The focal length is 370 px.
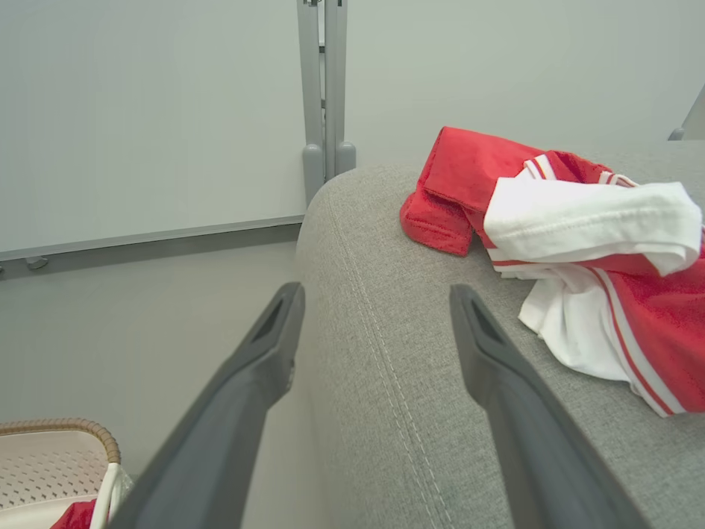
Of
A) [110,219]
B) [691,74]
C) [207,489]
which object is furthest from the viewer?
[691,74]

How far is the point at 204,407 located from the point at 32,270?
3.106ft

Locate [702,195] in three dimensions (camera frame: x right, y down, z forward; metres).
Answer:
(0.338, -0.067, 0.332)

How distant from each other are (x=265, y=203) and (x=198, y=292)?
22.3cm

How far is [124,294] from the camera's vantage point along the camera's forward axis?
0.719 meters

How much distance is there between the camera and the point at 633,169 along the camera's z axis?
0.371m

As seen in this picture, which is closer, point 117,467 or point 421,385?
point 421,385

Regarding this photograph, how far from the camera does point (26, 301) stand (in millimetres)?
698

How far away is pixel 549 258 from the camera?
0.197m

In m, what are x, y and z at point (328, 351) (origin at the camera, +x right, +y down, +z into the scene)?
(-0.018, 0.068, 0.285)

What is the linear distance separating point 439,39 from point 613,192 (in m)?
0.593

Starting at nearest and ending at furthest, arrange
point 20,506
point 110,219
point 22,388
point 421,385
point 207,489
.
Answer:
point 207,489, point 421,385, point 20,506, point 22,388, point 110,219

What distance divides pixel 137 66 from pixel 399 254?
55.2 cm

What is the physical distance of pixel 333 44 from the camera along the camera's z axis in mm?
615

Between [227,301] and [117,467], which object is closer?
[117,467]

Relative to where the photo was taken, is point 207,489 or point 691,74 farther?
point 691,74

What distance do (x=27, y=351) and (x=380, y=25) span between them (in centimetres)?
81.1

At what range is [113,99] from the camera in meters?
0.584

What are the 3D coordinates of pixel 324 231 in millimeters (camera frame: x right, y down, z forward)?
(-27, -32, 362)

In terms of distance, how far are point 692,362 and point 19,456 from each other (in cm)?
57.7

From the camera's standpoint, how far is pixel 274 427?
52.1 cm

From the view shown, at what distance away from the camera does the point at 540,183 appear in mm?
214

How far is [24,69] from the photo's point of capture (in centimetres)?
52.8
